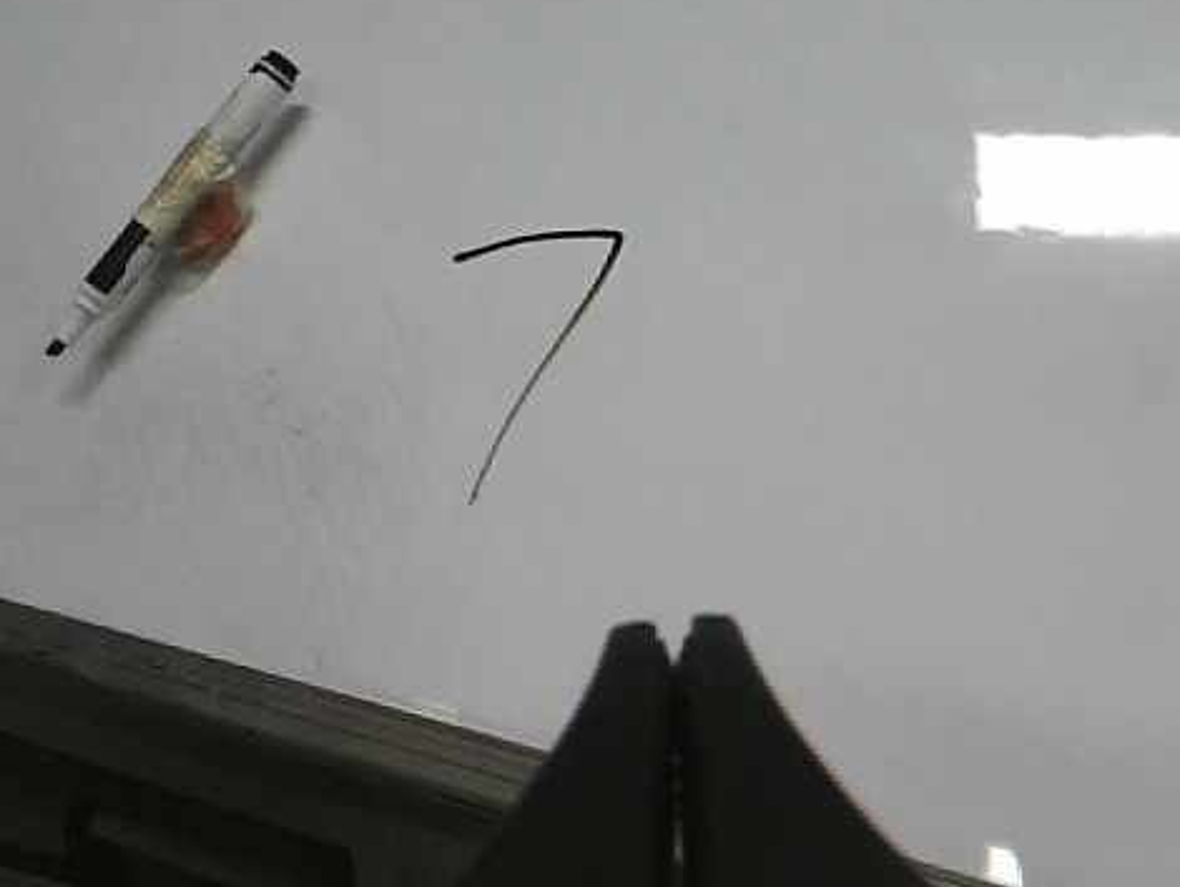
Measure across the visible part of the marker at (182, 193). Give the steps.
True span ≈ 13.9 cm
Endpoints: (48, 355), (291, 64)
Apparent span = √((291 − 48)² + (355 − 64)²) = 379 px
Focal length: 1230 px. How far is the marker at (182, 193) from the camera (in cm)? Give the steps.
Distance from the camera = focal length × true span ÷ apparent span = 1230 × 13.9 ÷ 379 = 45.1 cm
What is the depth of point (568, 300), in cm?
40.6
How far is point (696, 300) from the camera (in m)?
0.39
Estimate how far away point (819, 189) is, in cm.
39.0
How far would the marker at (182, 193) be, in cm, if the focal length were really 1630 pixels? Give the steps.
Distance from the camera = focal length × true span ÷ apparent span = 1630 × 13.9 ÷ 379 = 59.8 cm
